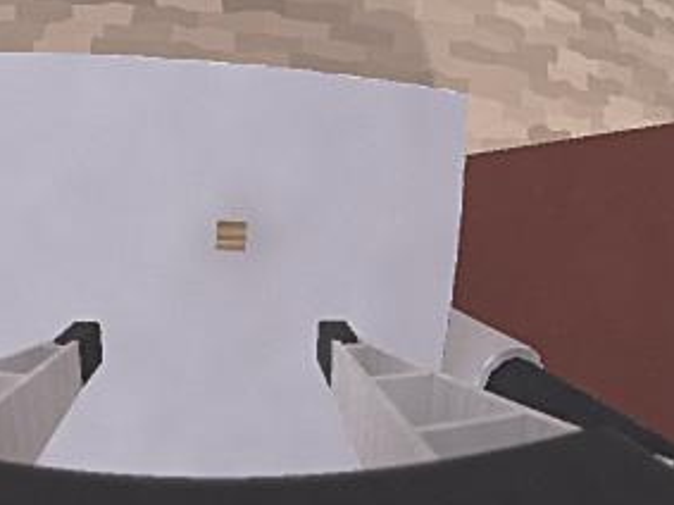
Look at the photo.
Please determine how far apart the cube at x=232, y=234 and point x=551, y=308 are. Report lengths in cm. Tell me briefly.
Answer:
Around 56.8 cm.
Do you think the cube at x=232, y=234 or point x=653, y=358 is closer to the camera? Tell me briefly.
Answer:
That's the cube at x=232, y=234.
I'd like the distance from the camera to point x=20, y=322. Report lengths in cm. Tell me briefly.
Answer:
40.3 cm from the camera.
